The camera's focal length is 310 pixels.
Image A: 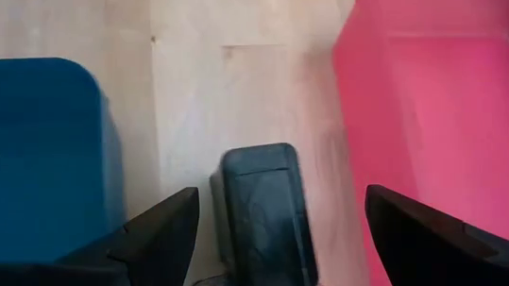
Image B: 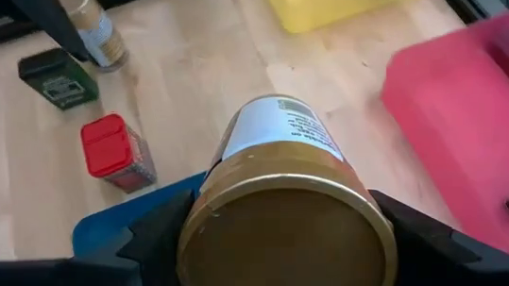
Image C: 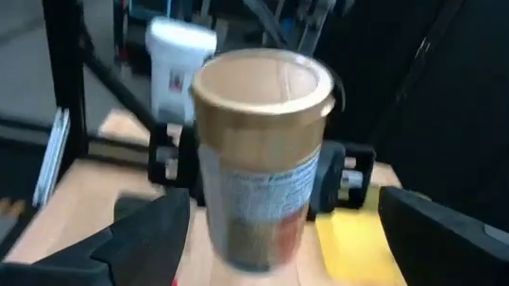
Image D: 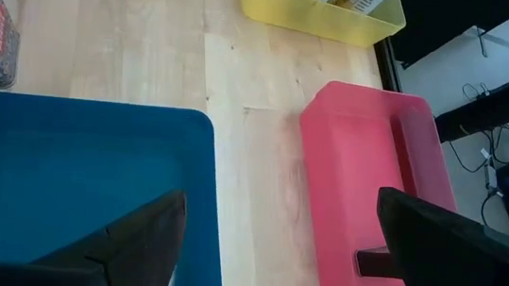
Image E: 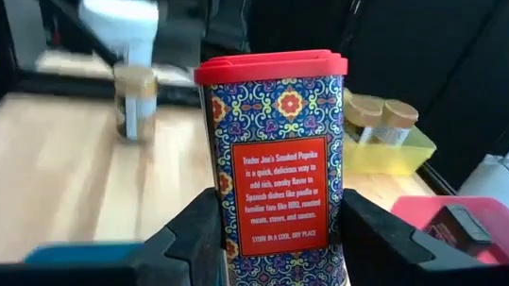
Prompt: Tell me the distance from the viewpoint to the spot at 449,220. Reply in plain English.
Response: Close to 371 mm.

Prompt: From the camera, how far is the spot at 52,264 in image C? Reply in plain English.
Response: It's roughly 54 mm from the lens.

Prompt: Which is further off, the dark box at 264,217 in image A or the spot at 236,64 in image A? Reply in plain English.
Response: The spot at 236,64 in image A lies farther out.

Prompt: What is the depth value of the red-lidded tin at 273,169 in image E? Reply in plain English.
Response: Depth: 91 mm.

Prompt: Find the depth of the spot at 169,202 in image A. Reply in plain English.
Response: 90 mm.

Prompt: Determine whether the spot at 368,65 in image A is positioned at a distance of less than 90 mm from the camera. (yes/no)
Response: No.

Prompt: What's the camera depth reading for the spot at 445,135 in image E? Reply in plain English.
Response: Approximately 1571 mm.

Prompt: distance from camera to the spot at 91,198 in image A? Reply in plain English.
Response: The depth is 176 mm.

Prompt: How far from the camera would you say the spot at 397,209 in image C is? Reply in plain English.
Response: The spot at 397,209 in image C sits about 92 mm away.

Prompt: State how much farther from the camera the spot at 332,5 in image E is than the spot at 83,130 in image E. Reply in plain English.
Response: About 768 mm further away.

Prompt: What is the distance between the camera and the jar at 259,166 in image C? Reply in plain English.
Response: The camera is 129 mm from the jar at 259,166 in image C.

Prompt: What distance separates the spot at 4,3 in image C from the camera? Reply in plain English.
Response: That's 2906 mm.

